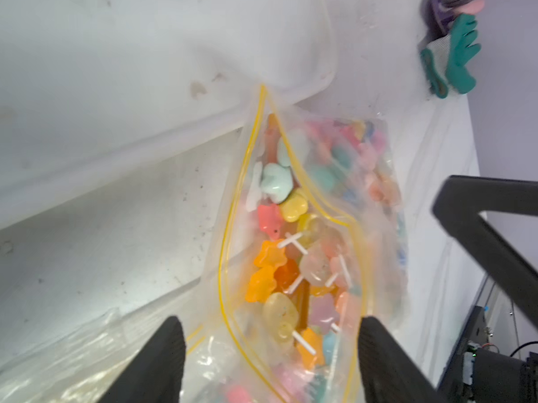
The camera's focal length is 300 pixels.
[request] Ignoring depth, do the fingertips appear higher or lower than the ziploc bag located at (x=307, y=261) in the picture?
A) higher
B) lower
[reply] B) lower
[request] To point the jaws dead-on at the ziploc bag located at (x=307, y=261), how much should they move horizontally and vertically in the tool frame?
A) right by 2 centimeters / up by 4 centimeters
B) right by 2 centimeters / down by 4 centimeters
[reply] B) right by 2 centimeters / down by 4 centimeters
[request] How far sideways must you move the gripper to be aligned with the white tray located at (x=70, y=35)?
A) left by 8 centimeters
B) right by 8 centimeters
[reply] A) left by 8 centimeters
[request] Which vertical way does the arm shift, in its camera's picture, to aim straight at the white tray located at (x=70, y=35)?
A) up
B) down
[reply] A) up
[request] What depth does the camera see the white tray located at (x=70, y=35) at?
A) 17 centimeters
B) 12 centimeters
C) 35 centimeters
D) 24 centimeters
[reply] B) 12 centimeters
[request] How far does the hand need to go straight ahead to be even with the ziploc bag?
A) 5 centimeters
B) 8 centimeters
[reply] B) 8 centimeters
